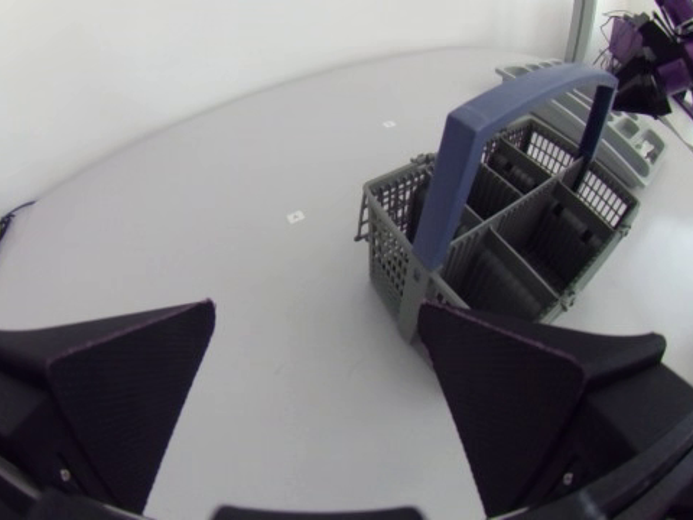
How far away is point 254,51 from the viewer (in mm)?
529

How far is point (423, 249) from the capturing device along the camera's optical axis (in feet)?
0.588

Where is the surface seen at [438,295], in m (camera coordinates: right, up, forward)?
(0.055, -0.022, 0.191)

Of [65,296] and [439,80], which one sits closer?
[65,296]

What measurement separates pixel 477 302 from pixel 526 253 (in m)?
0.102

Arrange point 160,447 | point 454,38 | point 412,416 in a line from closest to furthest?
point 160,447 < point 412,416 < point 454,38

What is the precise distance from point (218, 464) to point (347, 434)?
0.110m

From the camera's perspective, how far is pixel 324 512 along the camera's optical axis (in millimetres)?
196

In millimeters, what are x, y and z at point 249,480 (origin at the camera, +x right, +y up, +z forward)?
(-72, -178, 211)

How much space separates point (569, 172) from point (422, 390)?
0.751 feet

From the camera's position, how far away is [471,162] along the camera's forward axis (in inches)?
5.00

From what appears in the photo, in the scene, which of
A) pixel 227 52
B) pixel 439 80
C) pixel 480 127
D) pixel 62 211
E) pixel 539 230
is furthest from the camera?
pixel 439 80

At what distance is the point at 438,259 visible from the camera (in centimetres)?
17.6

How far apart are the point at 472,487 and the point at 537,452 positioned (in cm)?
21.6

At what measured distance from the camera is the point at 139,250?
35.6 cm

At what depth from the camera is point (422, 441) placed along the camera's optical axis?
227mm

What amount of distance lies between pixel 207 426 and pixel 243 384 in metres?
0.051

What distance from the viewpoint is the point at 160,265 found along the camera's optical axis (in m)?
0.341

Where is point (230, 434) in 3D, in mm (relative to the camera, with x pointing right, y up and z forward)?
(-93, -148, 234)

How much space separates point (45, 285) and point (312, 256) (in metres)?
0.402

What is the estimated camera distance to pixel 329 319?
296 mm

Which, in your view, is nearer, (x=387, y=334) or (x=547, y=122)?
(x=387, y=334)

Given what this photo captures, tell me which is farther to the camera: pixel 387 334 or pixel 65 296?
pixel 65 296
